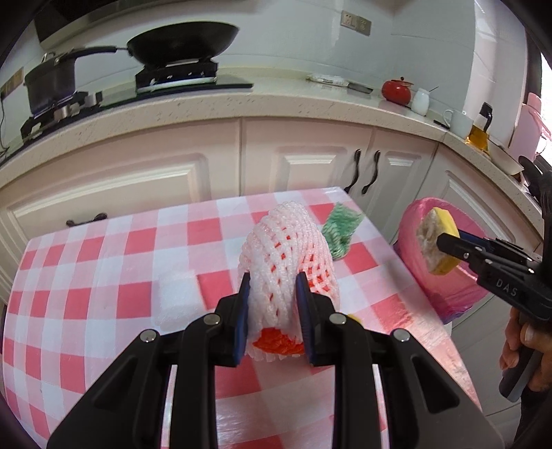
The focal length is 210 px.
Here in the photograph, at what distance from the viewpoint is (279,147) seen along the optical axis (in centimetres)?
38.4

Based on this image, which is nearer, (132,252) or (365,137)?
(132,252)

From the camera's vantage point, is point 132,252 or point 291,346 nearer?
point 291,346

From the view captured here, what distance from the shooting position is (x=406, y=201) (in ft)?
2.054

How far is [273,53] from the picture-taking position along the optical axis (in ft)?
2.172

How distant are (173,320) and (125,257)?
169mm

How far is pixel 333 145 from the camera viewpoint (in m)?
0.411

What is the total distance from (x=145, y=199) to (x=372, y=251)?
0.432 metres

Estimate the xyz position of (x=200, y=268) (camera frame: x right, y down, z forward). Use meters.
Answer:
(-0.104, 0.058, 0.281)

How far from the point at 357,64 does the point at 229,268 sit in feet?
3.536

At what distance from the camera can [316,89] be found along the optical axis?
0.413m

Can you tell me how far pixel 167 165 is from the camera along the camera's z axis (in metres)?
0.336

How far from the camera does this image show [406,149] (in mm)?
471

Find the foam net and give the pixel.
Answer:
[286,249]

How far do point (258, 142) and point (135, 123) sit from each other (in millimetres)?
218

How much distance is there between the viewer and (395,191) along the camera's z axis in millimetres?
579

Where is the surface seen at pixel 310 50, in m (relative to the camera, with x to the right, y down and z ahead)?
(0.153, -0.763, 0.679)
